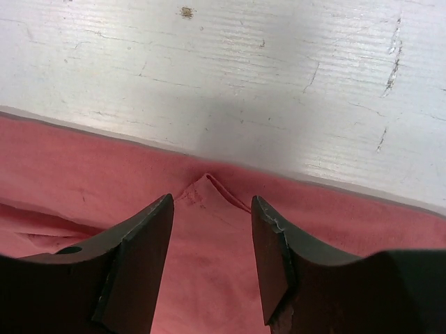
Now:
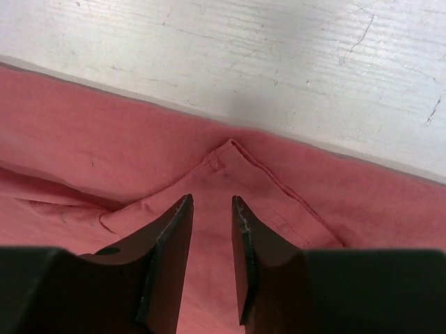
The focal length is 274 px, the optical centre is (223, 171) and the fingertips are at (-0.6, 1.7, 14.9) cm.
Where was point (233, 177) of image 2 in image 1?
[209, 208]
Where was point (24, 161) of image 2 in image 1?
[23, 197]
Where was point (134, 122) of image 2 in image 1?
[118, 161]
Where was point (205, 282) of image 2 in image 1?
[192, 302]
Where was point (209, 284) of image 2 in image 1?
[196, 304]
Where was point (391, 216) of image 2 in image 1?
[353, 234]
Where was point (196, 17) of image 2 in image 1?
[168, 68]
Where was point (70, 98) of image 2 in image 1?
[61, 141]
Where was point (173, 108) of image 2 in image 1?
[154, 146]
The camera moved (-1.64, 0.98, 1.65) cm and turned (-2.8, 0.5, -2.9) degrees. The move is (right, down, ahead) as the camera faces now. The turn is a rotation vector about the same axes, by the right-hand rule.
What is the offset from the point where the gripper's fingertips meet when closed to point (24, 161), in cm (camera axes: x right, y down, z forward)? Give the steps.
Match in image 1: (23, 197)
Lens distortion: small, but the parallax is too slight for a reliable depth
Depth: about 19.1 cm
Right of the camera: about -14.1 cm
Down from the camera: about -0.7 cm
From the fingertips = (right, down, depth) - fingertips = (-14.1, -0.7, 19.1) - (-0.6, 1.7, 14.9) = (-13.5, -2.4, 4.2) cm
Between the fingers? no
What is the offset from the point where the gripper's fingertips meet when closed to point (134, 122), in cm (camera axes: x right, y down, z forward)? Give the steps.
Match in image 1: (118, 161)
Lens distortion: small
With the camera's turn undone = (118, 161) rotated by (2.8, -0.5, 2.9) degrees = (116, 142)
Shift in y = 142 - 122 = 20 px
Pixels from centre = 142 - 171 = -29 px
Depth = (focal length * move down - pixels from centre * move ahead) / shift = (274 * 0.98 - (-29) * 1.65) / 20 = (268.52 - (-47.85)) / 20 = 316.37 / 20 = 15.8 cm
Right of the camera = (x - centre x) * depth / focal length = (134 - 223) * 15.8 / 274 = -5.1 cm
Down from the camera = (y - centre y) * depth / focal length = (122 - 171) * 15.8 / 274 = -2.8 cm
From the fingertips = (right, down, depth) - fingertips = (-5.1, -2.8, 15.8) - (-0.6, 1.7, 14.9) = (-4.5, -4.5, 0.9) cm
Between the fingers? no
